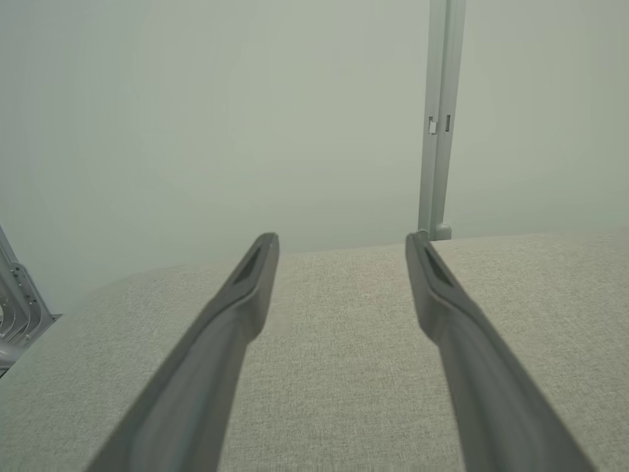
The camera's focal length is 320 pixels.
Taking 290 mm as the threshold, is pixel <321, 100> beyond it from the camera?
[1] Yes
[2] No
1
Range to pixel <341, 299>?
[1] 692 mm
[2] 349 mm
2
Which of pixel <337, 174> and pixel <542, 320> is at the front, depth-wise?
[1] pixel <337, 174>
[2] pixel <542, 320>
2
